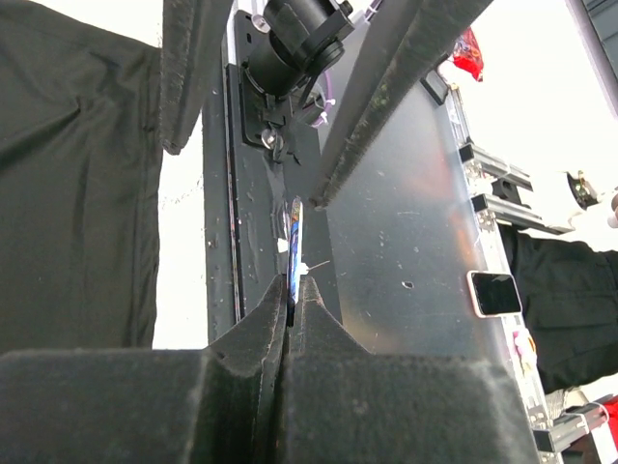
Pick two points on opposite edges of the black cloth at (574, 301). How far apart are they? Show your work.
Physical size: about 32.4 cm
Opposite edges: (558, 241), (596, 379)
Apparent size = sqrt((596 - 558)^2 + (379 - 241)^2) = 143 px
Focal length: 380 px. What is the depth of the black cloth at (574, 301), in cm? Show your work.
Depth = focal length * physical size / apparent size = 380 * 32.4 / 143 = 86.1 cm
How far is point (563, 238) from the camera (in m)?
0.962
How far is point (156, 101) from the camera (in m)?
0.373
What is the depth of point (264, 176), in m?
0.434
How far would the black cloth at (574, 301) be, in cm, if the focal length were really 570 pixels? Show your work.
Depth = focal length * physical size / apparent size = 570 * 32.4 / 143 = 129.1 cm
